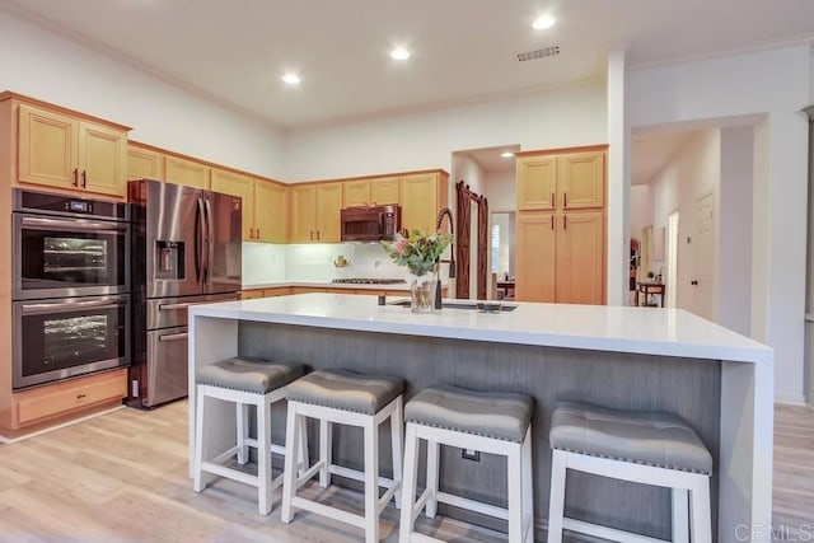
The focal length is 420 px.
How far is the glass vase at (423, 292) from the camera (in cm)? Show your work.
Edges: (427, 272), (427, 312)
Real size: about 20.5 cm
Size in the image = 312 - 272 = 40 px
Distance from the camera = focal length * real size / size in the image = 420 * 20.5 / 40 = 215.2 cm
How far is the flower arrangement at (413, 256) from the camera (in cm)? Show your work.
Edges: (382, 242), (447, 248)
Real size: about 32.5 cm
Size in the image = sqrt((447 - 382)^2 + (248 - 242)^2) = 65 px
Distance from the camera = focal length * real size / size in the image = 420 * 32.5 / 65 = 210.0 cm
